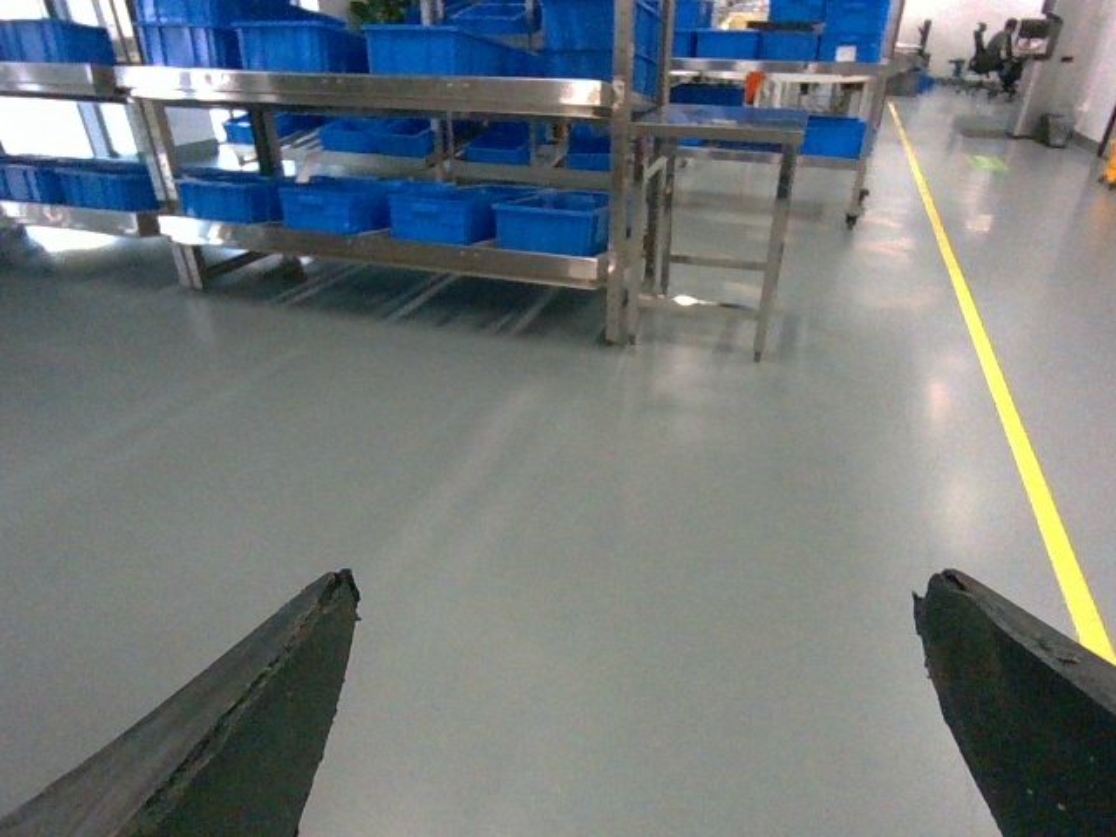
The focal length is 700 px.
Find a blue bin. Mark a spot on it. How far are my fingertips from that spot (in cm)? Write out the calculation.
Where the fingertips would meet: at (631, 592), depth ≈ 10.1 cm
Blue bin: at (551, 222), depth ≈ 236.4 cm
Ahead = object depth - fingertip depth = 236.4 - 10.1 = 226.3 cm
Right of the fingertips ≈ -6.5 cm
Down from the fingertips ≈ -73.5 cm
Straight-line distance = √(ahead² + right² + down²) = √(226.3² + (-6.5)² + (-73.5)²) = 238.0 cm
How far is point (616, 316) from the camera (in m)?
2.562
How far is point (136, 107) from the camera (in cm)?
267.4
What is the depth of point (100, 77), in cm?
261.6
